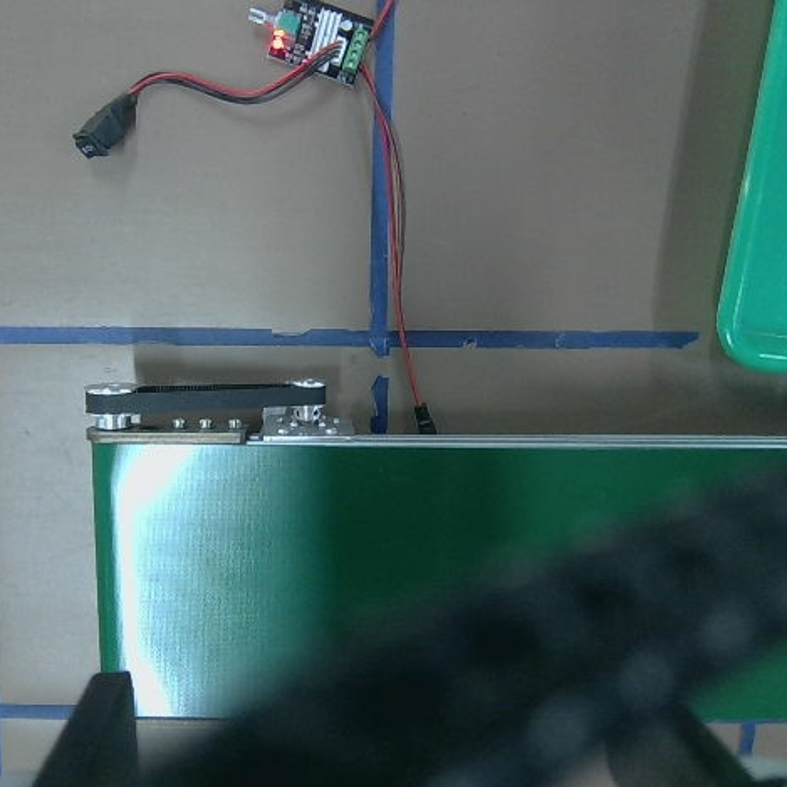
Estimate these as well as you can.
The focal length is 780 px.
The green tray located at column 777, row 301: offset from the fingertips, in the hand frame? Give it in centimetres. Count left and up and forward as positive.
Answer: [-25.7, 8.5, 29.9]
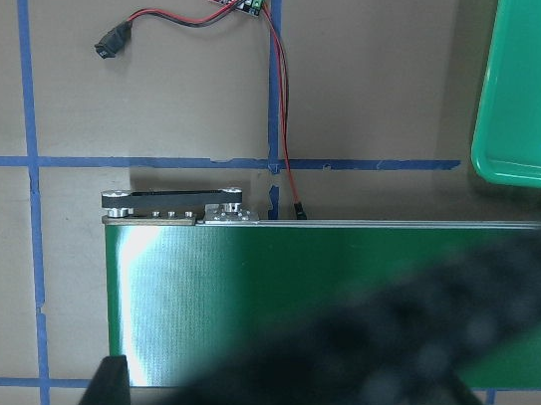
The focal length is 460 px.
The green tray located at column 508, row 145: offset from the fingertips, in the hand frame? Give it in centimetres. Use signs: + is left and up and forward.
Answer: [-25.9, 7.5, 30.4]
